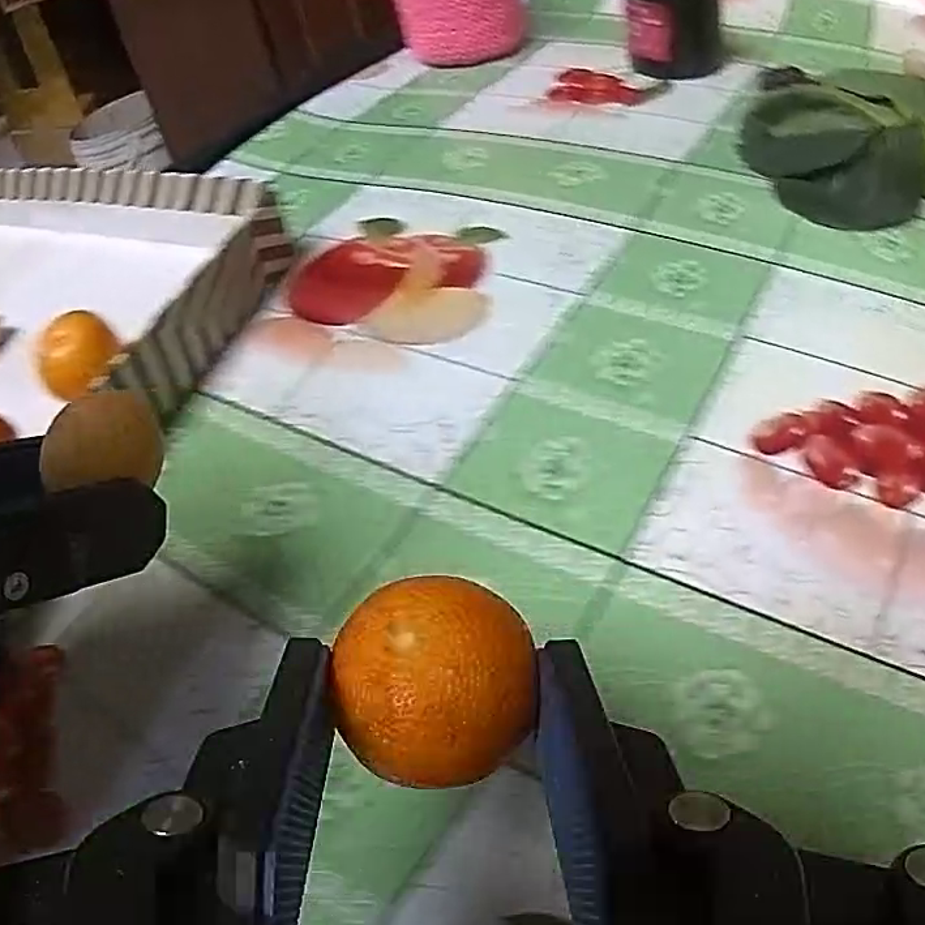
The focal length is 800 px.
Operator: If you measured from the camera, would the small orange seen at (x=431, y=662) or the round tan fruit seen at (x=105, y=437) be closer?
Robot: The small orange
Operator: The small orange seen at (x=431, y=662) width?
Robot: 2.8 cm
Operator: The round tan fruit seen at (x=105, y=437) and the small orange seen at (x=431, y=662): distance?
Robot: 8.4 cm
